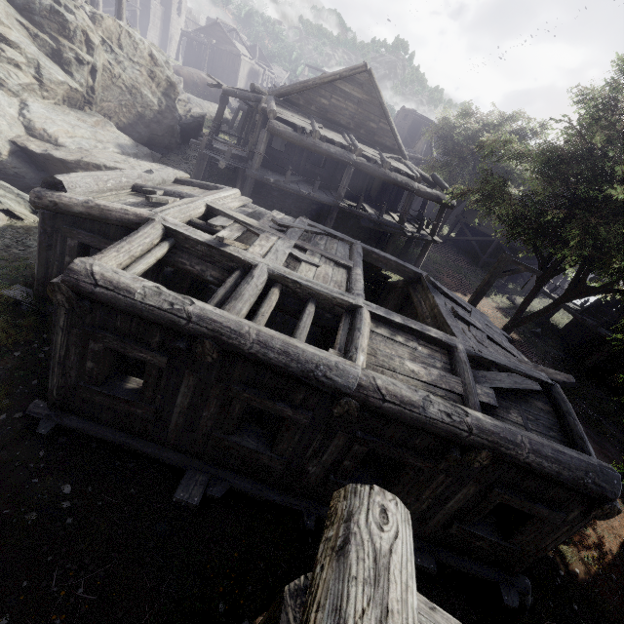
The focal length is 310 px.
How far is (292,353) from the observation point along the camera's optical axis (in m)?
4.55

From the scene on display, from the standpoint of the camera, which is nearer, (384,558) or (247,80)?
(384,558)

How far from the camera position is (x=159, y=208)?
660cm

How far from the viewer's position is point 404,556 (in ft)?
4.12

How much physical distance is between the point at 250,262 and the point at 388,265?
5800 millimetres

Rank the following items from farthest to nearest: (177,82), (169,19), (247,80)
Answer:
(169,19) → (247,80) → (177,82)

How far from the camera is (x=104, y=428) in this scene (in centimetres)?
553

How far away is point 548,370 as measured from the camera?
791 centimetres

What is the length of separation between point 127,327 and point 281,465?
3.38 metres

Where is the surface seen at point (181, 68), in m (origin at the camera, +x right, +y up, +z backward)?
(-16.24, 30.36, -38.94)

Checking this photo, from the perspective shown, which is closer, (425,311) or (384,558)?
(384,558)

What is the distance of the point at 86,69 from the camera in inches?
552

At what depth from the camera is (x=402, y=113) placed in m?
53.6

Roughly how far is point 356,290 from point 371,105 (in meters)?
14.7

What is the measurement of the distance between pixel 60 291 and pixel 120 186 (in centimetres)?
455

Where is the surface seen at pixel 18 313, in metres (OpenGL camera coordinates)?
(-6.70, -0.03, -7.11)

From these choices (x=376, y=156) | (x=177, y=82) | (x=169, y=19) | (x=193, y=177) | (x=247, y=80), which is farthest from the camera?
(x=169, y=19)

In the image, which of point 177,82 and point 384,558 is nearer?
point 384,558

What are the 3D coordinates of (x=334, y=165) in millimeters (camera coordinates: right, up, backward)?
(1302, 8341, -17734)

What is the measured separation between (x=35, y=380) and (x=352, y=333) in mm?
6199

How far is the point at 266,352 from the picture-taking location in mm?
4496

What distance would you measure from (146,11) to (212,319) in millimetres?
82250

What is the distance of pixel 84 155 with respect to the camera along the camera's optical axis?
36.3 ft
